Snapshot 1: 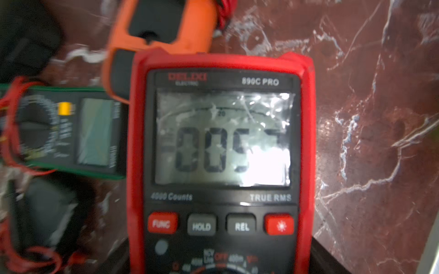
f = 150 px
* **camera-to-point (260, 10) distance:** 6.2 inches
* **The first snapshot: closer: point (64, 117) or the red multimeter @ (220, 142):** the red multimeter @ (220, 142)
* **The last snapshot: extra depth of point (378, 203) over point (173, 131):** 2.9 inches
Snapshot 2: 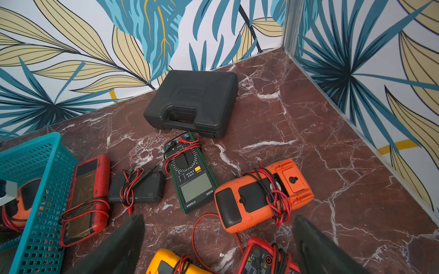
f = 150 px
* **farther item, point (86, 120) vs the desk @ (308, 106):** point (86, 120)
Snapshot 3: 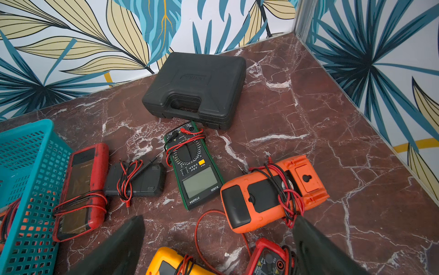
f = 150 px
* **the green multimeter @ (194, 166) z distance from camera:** 12.5 inches
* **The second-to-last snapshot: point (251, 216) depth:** 10.3 inches
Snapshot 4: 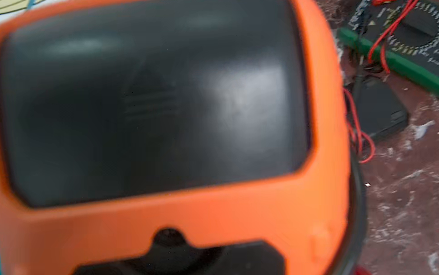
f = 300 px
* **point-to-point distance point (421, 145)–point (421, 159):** 0.6 inches
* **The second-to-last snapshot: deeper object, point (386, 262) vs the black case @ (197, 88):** the black case @ (197, 88)
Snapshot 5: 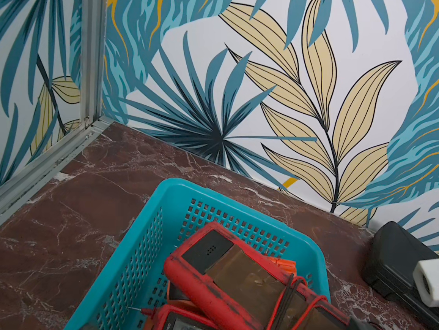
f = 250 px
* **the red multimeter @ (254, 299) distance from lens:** 9.3 inches
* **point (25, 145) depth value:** 18.8 inches
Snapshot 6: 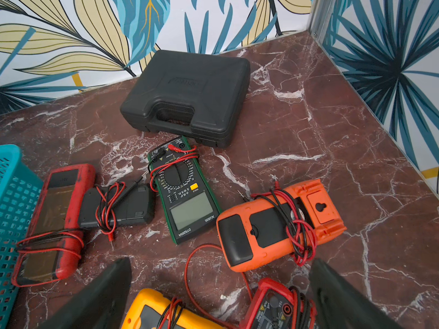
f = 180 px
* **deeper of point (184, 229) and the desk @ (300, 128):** the desk @ (300, 128)
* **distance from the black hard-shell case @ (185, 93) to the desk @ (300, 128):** 9.3 inches
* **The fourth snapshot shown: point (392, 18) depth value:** 14.1 inches
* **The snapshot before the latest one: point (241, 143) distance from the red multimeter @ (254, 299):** 17.1 inches
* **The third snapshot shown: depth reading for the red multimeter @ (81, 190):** 12.8 inches
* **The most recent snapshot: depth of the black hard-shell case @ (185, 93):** 14.2 inches
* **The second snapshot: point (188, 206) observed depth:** 12.3 inches
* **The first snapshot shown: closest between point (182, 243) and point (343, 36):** point (182, 243)
